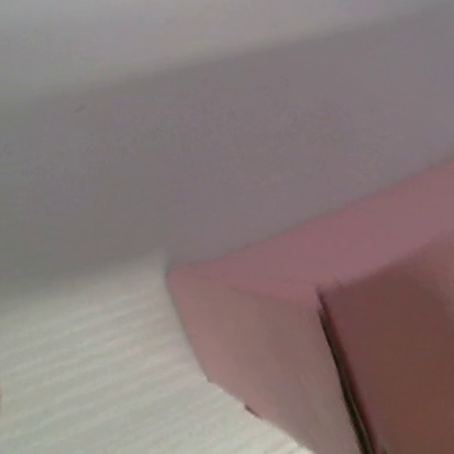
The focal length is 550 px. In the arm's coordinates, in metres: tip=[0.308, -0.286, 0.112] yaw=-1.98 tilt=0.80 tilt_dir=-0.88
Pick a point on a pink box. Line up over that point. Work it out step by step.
Pink box: pixel (372, 329)
Spot straight below the gripper: (127, 342)
Gap right in the picture ≈ 0.024 m
Gap up in the picture ≈ 0.008 m
Picture right, in the arm's axes = (cos(yaw), sin(yaw)) = (cos(-1.98), sin(-1.98)) = (-0.398, -0.917)
Picture up, in the arm's axes = (-sin(yaw), cos(yaw)) = (0.917, -0.398)
Move = gap right · picture right + gap up · picture up = 0.024 · (-0.398, -0.917) + 0.008 · (0.917, -0.398) = (-0.002, -0.025) m
New position = tip + move = (0.308, -0.286) + (-0.002, -0.025) = (0.306, -0.311) m
Length of the move = √((-0.002)² + (-0.025)²) = 0.025 m
Lined up before the move (within 0.02 m)? 0.025 ≥ 0.02, so no
